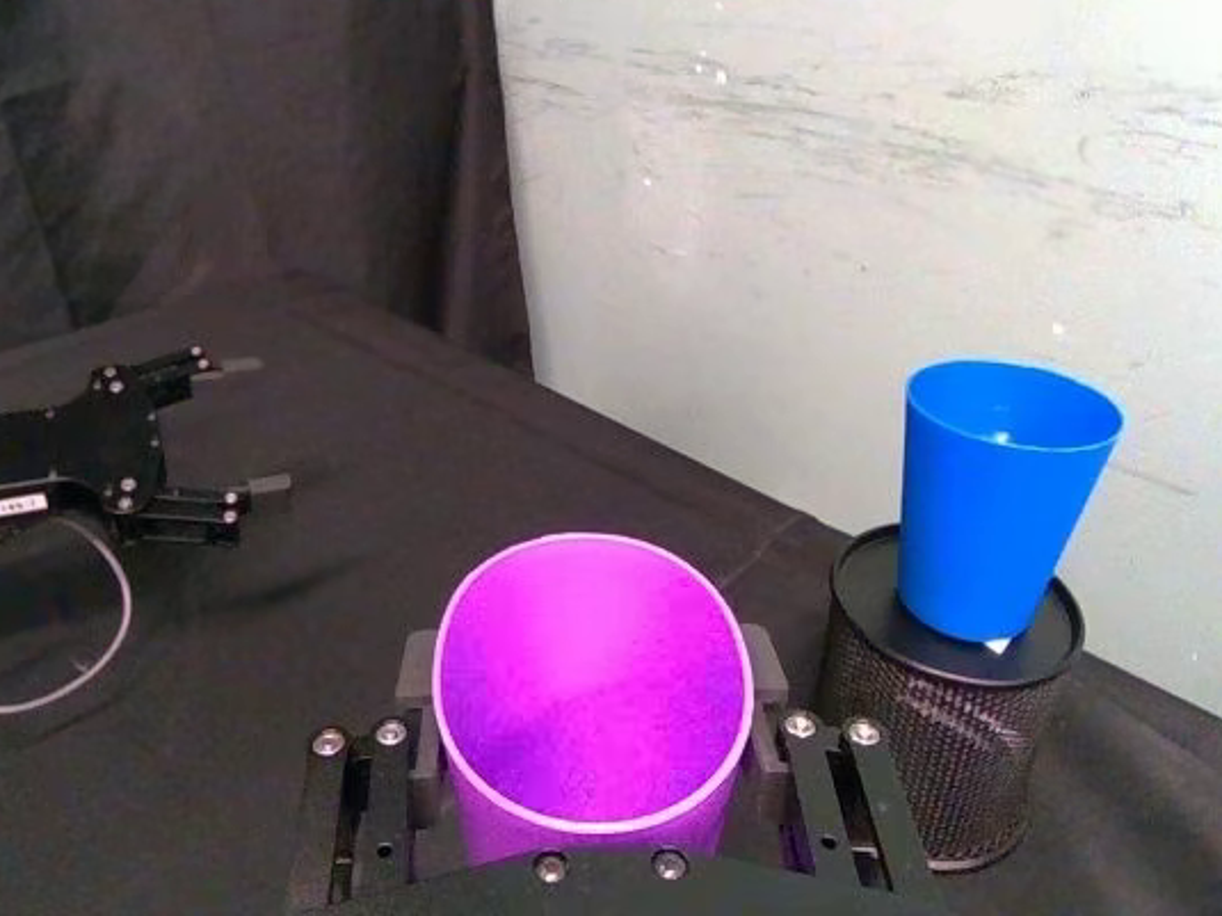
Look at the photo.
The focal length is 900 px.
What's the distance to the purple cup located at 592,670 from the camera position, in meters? 0.172
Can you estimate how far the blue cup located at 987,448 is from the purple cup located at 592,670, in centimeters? 16.0
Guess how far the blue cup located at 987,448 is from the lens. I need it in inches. 10.5
